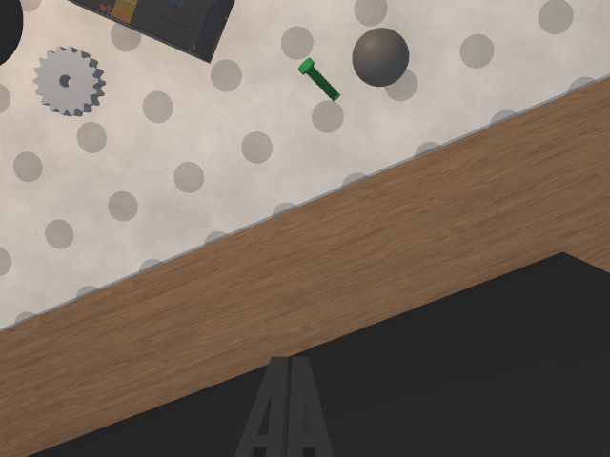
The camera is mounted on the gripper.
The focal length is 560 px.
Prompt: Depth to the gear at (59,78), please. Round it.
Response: 0.42 metres

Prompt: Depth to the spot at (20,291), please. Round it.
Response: 0.46 metres

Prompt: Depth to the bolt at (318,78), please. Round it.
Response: 0.41 metres

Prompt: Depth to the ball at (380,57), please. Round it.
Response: 0.38 metres

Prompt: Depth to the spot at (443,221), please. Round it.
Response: 1.17 metres

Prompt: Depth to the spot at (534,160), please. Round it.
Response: 1.13 metres

